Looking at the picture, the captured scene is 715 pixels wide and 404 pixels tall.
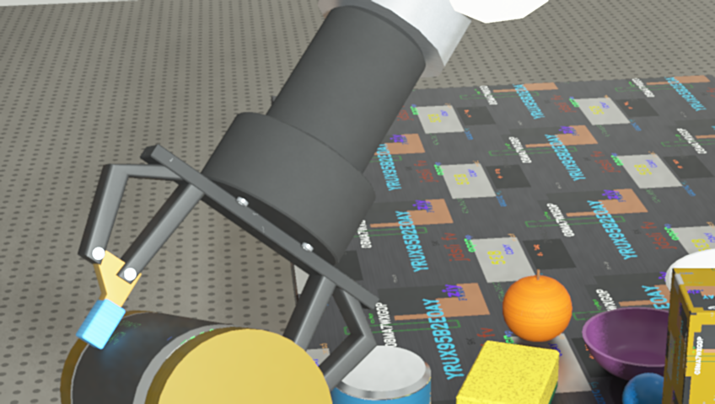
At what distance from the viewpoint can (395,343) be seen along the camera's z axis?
1279 millimetres

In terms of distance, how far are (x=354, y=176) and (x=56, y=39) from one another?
14.456 ft

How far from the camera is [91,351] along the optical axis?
557 millimetres

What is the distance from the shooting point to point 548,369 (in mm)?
1161

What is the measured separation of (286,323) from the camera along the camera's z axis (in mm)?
2858

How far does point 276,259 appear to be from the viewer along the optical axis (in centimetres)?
314.1

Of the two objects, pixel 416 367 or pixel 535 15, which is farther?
pixel 535 15

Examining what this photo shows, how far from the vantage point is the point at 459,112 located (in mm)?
1863

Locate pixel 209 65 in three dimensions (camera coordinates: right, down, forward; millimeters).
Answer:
(-476, -441, 4502)

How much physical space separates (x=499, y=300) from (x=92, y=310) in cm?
84.1

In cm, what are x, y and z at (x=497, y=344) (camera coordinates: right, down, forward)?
(12.1, 12.3, 120.2)

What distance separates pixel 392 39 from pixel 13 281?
2.607 meters

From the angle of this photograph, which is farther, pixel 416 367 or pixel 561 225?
pixel 561 225

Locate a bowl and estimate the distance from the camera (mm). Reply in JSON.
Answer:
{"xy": [628, 340], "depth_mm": 1258}

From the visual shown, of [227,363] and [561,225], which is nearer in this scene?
[227,363]

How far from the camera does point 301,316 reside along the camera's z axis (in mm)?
583

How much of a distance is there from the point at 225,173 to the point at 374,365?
48.6cm

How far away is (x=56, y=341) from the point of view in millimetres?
2806
